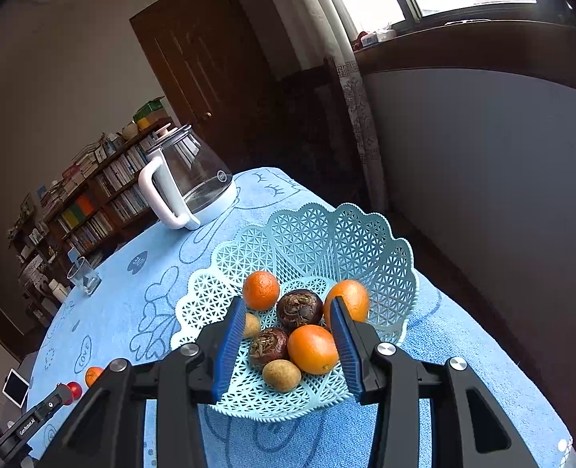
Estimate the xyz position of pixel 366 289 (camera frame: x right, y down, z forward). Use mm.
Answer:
(70, 49, 207)

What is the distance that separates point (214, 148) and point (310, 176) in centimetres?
83.5

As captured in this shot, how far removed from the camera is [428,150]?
2.295 ft

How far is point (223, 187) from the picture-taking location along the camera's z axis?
0.459 m

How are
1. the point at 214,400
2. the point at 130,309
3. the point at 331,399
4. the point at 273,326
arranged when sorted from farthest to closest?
the point at 130,309
the point at 273,326
the point at 331,399
the point at 214,400

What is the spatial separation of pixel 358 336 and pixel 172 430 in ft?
0.234

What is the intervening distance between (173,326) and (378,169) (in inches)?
40.91

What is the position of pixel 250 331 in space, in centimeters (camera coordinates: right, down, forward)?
(-3.4, 9.0, 21.2)

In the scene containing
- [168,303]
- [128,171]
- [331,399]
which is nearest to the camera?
[331,399]

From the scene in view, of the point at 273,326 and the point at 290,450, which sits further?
the point at 273,326

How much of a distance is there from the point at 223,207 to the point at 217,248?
22.0 cm

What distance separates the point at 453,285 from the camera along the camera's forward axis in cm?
81.1

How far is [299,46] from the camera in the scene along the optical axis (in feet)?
2.890

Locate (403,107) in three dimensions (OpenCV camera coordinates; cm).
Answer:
(40.3, -44.3, 70.9)

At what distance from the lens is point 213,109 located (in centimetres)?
162.2

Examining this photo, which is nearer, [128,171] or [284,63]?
[284,63]

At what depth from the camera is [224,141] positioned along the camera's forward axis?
1761 mm

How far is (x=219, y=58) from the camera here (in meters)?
1.419

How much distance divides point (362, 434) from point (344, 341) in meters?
0.096

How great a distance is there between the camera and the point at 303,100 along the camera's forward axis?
1.097 meters

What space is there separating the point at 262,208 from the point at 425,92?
2.002 ft

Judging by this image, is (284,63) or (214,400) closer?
(214,400)

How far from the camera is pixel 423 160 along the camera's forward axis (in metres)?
0.758
